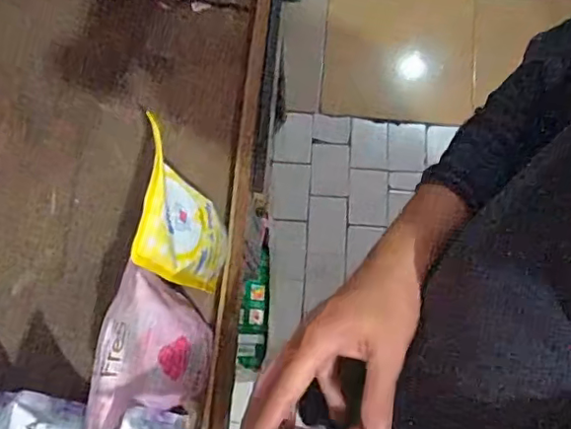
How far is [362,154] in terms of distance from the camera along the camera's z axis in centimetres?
144.3

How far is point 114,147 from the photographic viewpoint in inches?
25.56

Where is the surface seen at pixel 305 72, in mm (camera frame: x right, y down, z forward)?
(67, -476, 1941)

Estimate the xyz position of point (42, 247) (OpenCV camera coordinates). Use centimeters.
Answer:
(-25.9, 3.5, 62.0)

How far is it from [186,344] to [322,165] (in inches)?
38.41

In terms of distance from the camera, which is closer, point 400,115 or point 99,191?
point 99,191

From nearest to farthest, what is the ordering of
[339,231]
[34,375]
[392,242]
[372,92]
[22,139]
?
[392,242] → [34,375] → [22,139] → [339,231] → [372,92]

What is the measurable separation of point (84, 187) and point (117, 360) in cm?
27.4

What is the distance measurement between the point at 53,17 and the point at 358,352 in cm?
54.5

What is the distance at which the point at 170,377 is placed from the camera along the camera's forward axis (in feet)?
1.58

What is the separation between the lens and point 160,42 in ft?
2.22

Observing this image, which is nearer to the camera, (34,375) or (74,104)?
(34,375)

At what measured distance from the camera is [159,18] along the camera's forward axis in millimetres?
673

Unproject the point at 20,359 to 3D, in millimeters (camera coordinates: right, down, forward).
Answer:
(-270, 148, 588)

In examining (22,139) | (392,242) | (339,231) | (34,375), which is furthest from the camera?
(339,231)

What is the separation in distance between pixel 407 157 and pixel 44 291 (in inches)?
41.02

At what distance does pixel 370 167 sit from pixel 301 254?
298 millimetres

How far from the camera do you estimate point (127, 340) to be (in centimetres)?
43.3

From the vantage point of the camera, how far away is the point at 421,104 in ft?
6.83

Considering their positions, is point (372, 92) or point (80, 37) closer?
point (80, 37)

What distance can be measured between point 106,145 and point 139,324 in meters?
0.27

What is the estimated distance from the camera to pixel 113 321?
41.3 cm

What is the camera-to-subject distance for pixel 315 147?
1.43m
